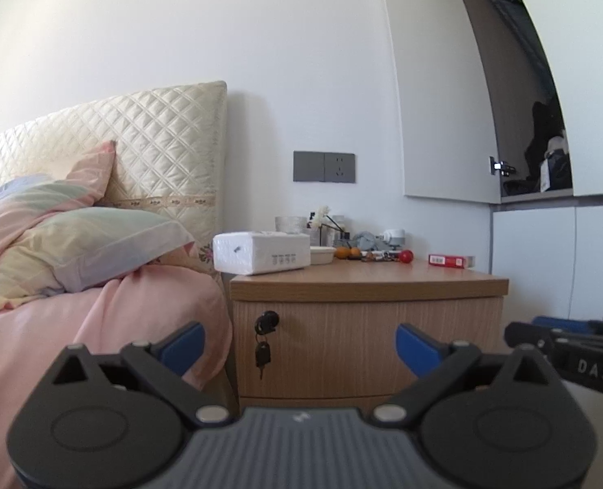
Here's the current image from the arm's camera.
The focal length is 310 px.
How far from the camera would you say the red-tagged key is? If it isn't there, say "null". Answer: null
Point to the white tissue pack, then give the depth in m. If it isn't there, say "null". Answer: (x=261, y=252), 0.41 m
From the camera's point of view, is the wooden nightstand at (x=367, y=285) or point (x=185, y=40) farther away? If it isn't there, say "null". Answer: Point (x=185, y=40) is further.
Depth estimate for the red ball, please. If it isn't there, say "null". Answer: Roughly 0.60 m from the viewpoint.
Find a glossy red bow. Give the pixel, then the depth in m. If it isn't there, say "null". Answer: null
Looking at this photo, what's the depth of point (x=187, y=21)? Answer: 0.76 m.
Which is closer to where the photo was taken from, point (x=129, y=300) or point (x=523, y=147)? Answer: I'd say point (x=129, y=300).
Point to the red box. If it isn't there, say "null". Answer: (x=451, y=260)
